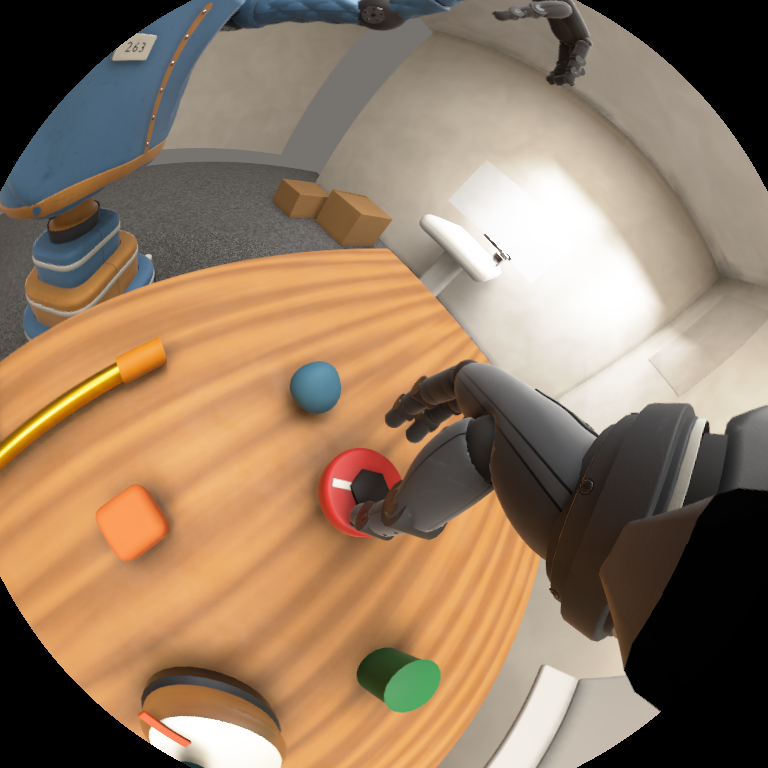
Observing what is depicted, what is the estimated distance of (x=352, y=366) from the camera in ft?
0.893

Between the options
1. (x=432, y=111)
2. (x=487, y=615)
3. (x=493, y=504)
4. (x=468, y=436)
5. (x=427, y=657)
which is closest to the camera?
(x=468, y=436)

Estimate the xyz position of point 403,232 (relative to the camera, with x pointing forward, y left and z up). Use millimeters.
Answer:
(2259, -193, 1501)

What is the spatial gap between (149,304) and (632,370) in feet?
8.059

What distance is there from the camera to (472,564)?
224 mm

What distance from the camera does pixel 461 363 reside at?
0.444 feet

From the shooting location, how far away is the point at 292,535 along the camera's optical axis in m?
0.156

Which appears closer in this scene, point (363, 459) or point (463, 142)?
point (363, 459)

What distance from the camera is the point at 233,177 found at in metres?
1.614

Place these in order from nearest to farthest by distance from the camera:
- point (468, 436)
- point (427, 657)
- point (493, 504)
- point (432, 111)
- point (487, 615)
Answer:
point (468, 436) < point (427, 657) < point (487, 615) < point (493, 504) < point (432, 111)

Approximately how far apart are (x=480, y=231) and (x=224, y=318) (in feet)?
7.622

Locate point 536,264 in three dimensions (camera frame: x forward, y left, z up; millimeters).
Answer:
(1749, -1279, 1002)

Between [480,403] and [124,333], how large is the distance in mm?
266

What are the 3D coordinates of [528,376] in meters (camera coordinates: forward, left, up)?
(2.208, -1.379, 0.072)

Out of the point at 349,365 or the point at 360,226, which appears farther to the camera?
the point at 360,226

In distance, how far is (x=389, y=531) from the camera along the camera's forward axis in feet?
0.357

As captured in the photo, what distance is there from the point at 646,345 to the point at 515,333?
1.268 m

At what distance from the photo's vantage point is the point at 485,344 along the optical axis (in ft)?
7.646

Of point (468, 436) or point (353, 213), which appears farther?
point (353, 213)

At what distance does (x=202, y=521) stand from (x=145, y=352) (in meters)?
0.125

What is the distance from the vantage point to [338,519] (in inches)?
5.78

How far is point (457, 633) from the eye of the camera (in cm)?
16.7

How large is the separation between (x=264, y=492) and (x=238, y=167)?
3235mm
